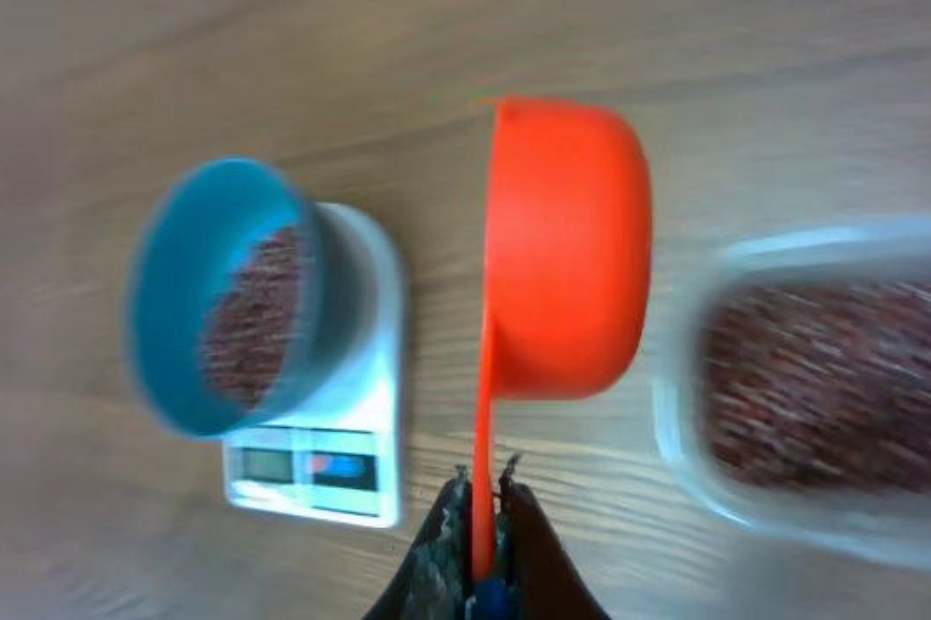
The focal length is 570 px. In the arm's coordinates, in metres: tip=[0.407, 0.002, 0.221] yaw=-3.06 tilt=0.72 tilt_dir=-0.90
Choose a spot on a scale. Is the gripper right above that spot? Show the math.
Scale: at (314, 462)
Spot straight below the gripper: (666, 439)
Gap right in the picture ≈ -0.250 m
Gap up in the picture ≈ -0.033 m
Picture right, in the arm's axes = (cos(yaw), sin(yaw)) = (cos(-3.06), sin(-3.06)) = (-0.997, -0.082)
Picture up, in the arm's axes = (-sin(yaw), cos(yaw)) = (0.082, -0.997)
Move = gap right × picture right + gap up × picture up = -0.250 × (-0.997, -0.082) + (-0.033) × (0.082, -0.997) = (0.247, 0.053) m
Target = tip + move = (0.407, 0.002) + (0.247, 0.053) = (0.654, 0.055) m
Distance to move = √(0.247² + 0.053²) = 0.253 m
Lined up (within 0.02 m)? 0.253 ≥ 0.02, so no
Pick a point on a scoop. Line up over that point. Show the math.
Scoop: at (569, 216)
Spot straight below the gripper: (666, 439)
Gap right in the picture ≈ 0.014 m, after correcting for the viewing angle (in raw pixels, the point is left of the landing spot)
Gap up in the picture ≈ 0.048 m
Picture right, in the arm's axes = (cos(yaw), sin(yaw)) = (cos(-3.06), sin(-3.06)) = (-0.997, -0.082)
Picture up, in the arm's axes = (-sin(yaw), cos(yaw)) = (0.082, -0.997)
Move = gap right × picture right + gap up × picture up = 0.014 × (-0.997, -0.082) + 0.048 × (0.082, -0.997) = (-0.010, -0.049) m
Target = tip + move = (0.407, 0.002) + (-0.010, -0.049) = (0.397, -0.047) m
Distance to move = √((-0.010)² + (-0.049)²) = 0.050 m
Lined up to begin with (within 0.02 m)? 0.050 ≥ 0.02, so no
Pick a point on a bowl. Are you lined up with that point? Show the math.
Bowl: at (232, 202)
Spot straight below the gripper: (666, 439)
Gap right in the picture ≈ -0.282 m
Gap up in the picture ≈ 0.142 m
Picture right, in the arm's axes = (cos(yaw), sin(yaw)) = (cos(-3.06), sin(-3.06)) = (-0.997, -0.082)
Picture up, in the arm's axes = (-sin(yaw), cos(yaw)) = (0.082, -0.997)
Move = gap right × picture right + gap up × picture up = -0.282 × (-0.997, -0.082) + 0.142 × (0.082, -0.997) = (0.293, -0.118) m
Target = tip + move = (0.407, 0.002) + (0.293, -0.118) = (0.700, -0.116) m
Distance to move = √(0.293² + (-0.118)²) = 0.316 m
Lined up (within 0.02 m)? 0.316 ≥ 0.02, so no
